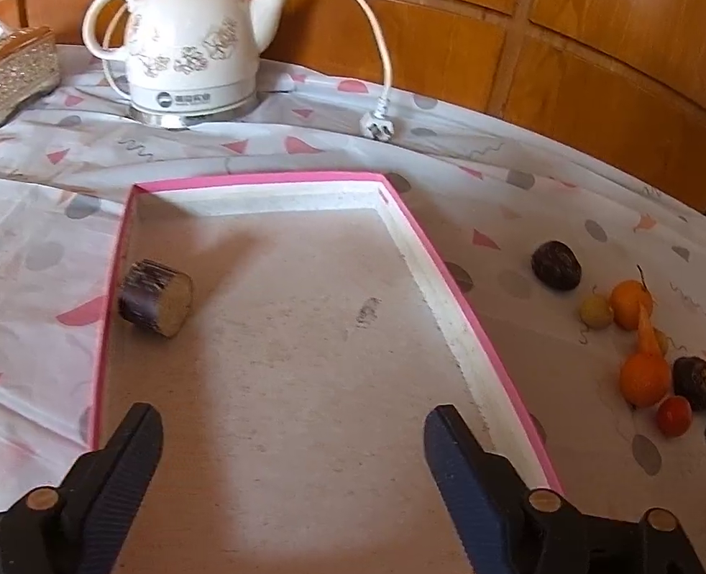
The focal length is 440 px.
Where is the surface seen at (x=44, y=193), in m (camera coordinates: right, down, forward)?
(-0.248, -0.079, 0.291)

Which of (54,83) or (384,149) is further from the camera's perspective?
(54,83)

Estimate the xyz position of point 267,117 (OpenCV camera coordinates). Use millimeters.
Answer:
(-87, -180, 439)

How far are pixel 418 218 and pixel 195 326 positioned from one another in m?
0.196

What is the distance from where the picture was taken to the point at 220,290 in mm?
248

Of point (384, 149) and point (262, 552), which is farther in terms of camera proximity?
point (384, 149)

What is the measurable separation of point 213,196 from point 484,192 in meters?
0.241

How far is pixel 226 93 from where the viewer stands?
410 mm

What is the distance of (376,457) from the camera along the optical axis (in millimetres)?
192

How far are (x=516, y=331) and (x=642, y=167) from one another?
41.0cm

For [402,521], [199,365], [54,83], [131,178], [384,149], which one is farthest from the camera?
[54,83]

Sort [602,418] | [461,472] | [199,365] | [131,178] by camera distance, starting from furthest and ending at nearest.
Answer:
[131,178], [602,418], [199,365], [461,472]

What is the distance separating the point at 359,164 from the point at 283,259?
145mm

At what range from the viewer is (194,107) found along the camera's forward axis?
40.0 centimetres

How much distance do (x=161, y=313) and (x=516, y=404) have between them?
0.580 feet

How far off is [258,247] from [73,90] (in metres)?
0.418

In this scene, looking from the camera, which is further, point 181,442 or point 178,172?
point 178,172

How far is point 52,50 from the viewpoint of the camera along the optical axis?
0.431m

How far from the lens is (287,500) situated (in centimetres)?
16.9

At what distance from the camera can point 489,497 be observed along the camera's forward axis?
0.241ft

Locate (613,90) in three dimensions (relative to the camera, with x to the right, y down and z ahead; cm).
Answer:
(33.3, -24.0, 44.3)

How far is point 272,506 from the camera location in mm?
166

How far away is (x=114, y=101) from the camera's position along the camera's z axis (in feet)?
1.426
